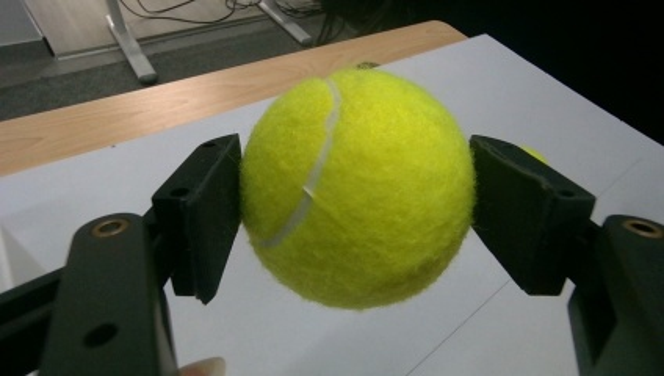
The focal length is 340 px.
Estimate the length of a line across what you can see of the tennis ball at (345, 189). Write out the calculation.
Actual size ~ 6.6 cm
Endpoints: (241, 189), (473, 189)
Size in the image = 473 - 241 = 232 px
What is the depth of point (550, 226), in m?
0.077
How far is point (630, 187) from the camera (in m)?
0.403
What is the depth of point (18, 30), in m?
1.386
